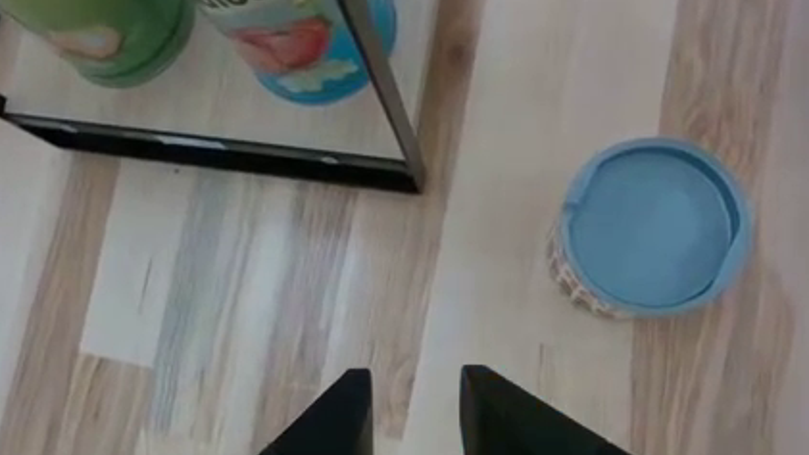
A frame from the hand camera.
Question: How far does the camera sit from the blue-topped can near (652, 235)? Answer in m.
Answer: 0.230 meters

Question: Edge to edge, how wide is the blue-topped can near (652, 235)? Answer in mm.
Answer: 66 millimeters

